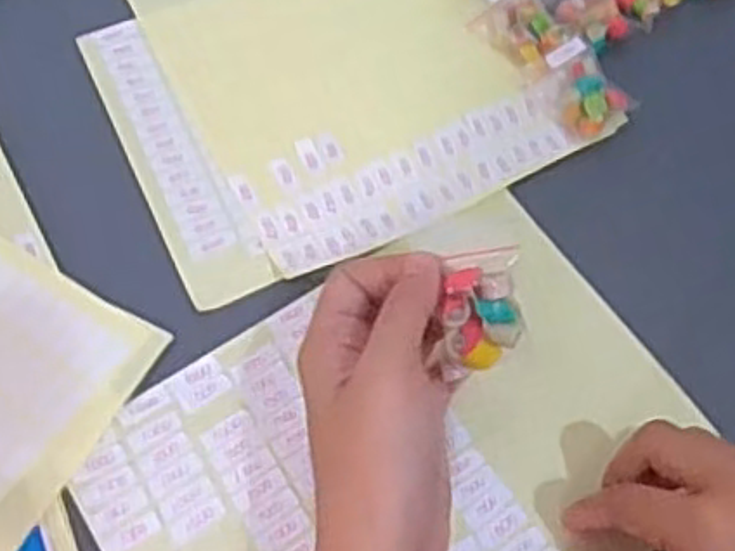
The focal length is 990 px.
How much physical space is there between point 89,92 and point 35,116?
2.6cm

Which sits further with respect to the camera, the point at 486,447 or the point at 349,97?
the point at 349,97

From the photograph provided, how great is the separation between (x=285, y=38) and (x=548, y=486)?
0.250 metres

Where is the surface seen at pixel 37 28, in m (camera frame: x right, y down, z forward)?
(-0.155, -0.119, 0.500)

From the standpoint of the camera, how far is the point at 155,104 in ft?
1.561

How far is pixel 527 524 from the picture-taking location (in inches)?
14.49

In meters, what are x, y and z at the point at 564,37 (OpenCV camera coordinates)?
(0.095, -0.115, 0.463)

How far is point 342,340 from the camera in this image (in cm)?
33.9

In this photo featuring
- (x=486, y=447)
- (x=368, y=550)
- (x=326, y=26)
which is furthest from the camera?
(x=326, y=26)

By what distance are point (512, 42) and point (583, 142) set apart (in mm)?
64

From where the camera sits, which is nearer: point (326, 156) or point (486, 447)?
point (486, 447)

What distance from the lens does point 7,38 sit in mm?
497

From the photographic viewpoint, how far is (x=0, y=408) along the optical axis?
406 millimetres

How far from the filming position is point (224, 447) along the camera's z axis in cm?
39.4

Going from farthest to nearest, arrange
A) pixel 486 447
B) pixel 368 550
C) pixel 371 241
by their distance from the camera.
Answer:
pixel 371 241 → pixel 486 447 → pixel 368 550

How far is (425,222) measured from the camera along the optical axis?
0.430 meters

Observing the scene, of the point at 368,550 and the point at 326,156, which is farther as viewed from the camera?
the point at 326,156

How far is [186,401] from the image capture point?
404 mm

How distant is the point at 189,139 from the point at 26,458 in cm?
15.2

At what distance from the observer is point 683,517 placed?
11.77 inches

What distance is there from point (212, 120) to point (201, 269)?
78mm

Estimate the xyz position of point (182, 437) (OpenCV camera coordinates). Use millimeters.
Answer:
(-68, 61, 398)

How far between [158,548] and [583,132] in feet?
0.801
